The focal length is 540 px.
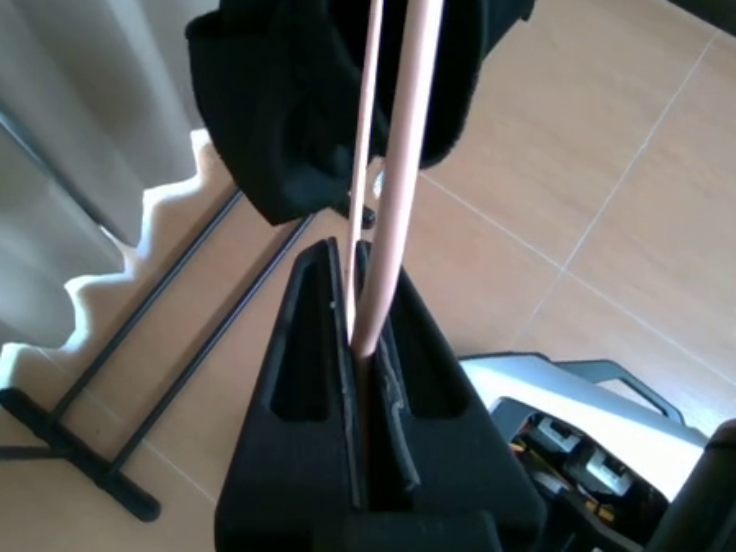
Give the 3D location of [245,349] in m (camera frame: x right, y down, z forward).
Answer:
(-0.253, 0.151, 1.067)

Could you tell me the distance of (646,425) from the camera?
2.901ft

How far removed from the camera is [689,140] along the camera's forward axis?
132.1 cm

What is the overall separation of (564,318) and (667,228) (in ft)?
1.063

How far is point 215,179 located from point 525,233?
0.700 metres

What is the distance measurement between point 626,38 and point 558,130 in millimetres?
339

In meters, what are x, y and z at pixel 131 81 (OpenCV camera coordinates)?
(-0.378, -0.313, 0.816)

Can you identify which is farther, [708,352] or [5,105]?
[708,352]

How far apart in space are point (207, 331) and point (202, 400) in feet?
0.459

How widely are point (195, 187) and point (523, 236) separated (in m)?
0.736

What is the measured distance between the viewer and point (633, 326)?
1162 millimetres

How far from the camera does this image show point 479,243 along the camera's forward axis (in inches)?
47.02

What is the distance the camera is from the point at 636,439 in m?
0.887

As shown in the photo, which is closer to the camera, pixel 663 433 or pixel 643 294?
pixel 663 433

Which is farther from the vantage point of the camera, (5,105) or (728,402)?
(728,402)

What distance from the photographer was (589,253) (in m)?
1.208

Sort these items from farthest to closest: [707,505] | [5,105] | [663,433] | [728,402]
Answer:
[728,402], [663,433], [5,105], [707,505]

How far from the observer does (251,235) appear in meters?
1.149

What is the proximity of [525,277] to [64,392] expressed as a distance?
0.982 m

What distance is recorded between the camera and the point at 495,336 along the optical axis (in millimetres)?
1134

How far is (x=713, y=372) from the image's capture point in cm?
114.5

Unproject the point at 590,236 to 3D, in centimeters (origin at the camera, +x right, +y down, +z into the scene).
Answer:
(48.0, -8.6, 122.2)

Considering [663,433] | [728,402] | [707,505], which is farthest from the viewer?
[728,402]
